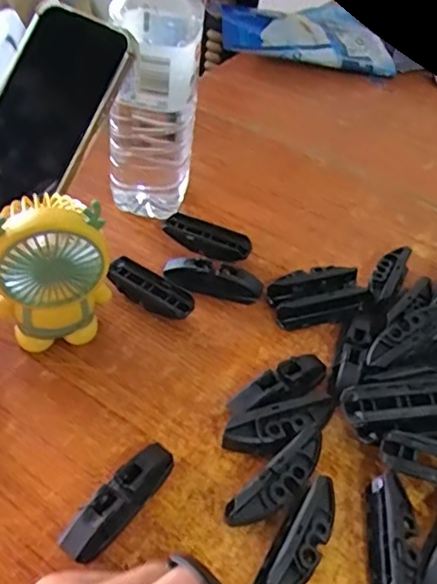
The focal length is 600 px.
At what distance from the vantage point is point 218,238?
0.469m

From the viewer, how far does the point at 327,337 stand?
0.431 meters

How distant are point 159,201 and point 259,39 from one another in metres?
0.336

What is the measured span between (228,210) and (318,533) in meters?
0.290

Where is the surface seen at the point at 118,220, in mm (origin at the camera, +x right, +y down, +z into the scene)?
(-83, -59, 493)

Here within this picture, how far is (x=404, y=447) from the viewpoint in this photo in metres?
0.345

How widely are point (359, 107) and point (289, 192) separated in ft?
0.652

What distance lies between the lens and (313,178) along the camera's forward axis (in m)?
0.569

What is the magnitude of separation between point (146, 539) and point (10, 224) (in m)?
0.183

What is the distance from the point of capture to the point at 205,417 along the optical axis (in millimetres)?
372

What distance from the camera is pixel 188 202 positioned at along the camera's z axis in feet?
1.726

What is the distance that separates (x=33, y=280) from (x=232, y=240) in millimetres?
174

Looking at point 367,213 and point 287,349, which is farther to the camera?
point 367,213

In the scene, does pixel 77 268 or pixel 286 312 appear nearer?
pixel 77 268

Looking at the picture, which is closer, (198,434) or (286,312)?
(198,434)

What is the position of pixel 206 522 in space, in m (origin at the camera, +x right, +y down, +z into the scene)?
(-0.007, 0.123, 0.326)

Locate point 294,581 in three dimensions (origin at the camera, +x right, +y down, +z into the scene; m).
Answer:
(0.037, 0.140, 0.296)

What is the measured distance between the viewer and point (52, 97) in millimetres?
396

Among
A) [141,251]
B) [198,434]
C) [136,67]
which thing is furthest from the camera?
[141,251]

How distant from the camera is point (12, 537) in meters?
0.308

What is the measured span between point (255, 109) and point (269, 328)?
32.8cm

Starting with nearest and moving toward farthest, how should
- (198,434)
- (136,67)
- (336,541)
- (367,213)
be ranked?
(336,541), (198,434), (136,67), (367,213)

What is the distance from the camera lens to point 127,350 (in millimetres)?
401
